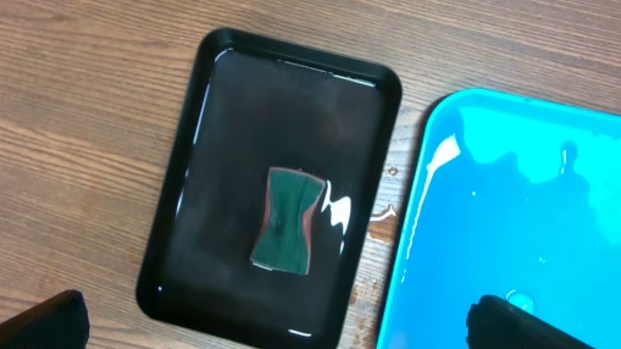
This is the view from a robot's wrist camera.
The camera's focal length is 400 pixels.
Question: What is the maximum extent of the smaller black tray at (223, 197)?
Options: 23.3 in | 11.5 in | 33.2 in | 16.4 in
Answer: 11.5 in

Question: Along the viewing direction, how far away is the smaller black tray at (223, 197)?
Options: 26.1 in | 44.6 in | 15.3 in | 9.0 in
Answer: 15.3 in

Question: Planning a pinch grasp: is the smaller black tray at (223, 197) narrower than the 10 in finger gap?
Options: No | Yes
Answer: Yes

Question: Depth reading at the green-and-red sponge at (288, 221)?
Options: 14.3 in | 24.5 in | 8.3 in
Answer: 14.3 in

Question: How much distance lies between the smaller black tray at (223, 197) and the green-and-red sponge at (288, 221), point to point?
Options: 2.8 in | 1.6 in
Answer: 2.8 in

